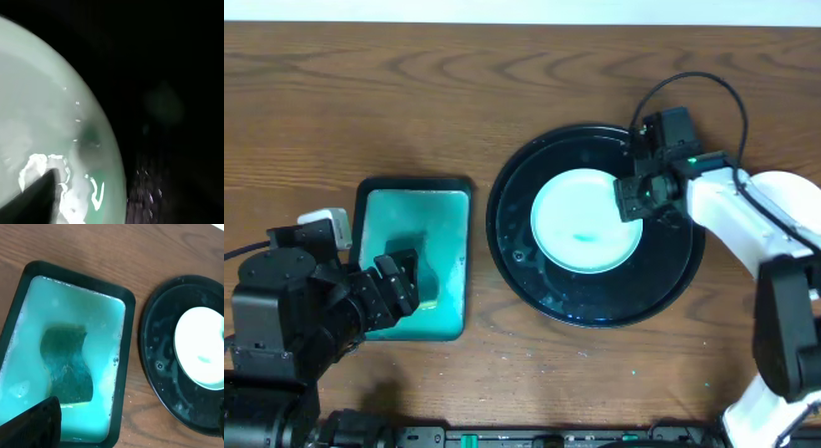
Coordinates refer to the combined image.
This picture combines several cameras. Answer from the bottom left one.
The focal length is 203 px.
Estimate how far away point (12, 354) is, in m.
0.300
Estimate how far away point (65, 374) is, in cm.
32.1
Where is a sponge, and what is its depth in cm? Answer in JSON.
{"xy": [66, 364], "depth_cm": 32.6}
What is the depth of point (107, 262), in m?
0.415
